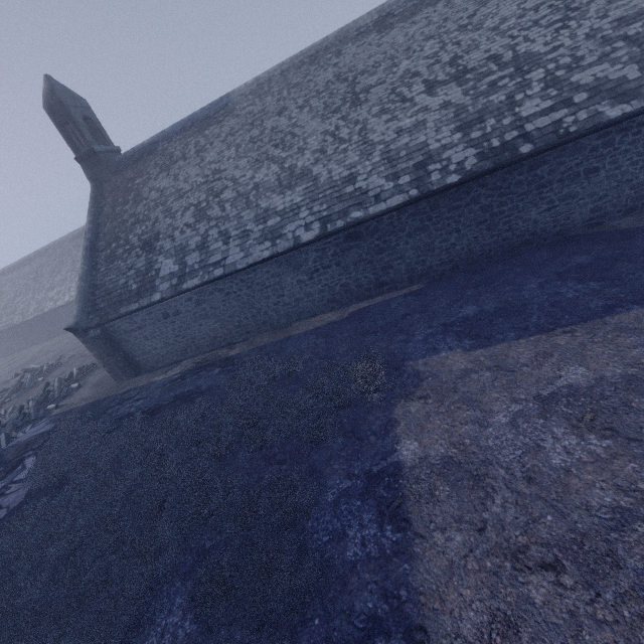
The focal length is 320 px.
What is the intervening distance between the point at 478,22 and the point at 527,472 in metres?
14.2

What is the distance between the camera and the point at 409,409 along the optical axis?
6707 millimetres

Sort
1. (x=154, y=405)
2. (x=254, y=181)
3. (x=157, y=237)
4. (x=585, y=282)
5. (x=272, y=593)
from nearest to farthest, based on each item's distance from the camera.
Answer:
1. (x=272, y=593)
2. (x=585, y=282)
3. (x=154, y=405)
4. (x=254, y=181)
5. (x=157, y=237)

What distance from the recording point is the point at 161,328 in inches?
541

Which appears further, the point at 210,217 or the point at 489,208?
the point at 210,217

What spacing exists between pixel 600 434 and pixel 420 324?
4.89 metres

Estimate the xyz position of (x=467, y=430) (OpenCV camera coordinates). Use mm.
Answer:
(2596, 1932, 5750)

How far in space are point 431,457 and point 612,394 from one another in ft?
10.1

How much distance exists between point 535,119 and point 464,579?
11.3m

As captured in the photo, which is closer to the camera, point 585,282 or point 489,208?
point 585,282

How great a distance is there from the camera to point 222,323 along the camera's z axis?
522 inches

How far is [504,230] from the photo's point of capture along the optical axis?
10297 mm

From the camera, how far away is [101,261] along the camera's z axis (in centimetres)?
1486

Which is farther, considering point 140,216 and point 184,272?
point 140,216

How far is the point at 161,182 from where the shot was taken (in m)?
14.8

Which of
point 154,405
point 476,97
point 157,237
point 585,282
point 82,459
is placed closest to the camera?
point 585,282

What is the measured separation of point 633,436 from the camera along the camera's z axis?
15.1 feet

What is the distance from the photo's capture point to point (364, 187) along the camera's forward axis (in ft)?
35.2

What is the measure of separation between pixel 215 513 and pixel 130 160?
17.2 metres

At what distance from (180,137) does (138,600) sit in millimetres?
17064

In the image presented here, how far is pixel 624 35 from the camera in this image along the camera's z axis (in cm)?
905

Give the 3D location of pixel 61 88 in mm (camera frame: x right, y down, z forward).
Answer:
(-12433, -11182, 15391)

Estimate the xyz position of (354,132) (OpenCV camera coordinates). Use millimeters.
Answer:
(1167, -6770, 11492)
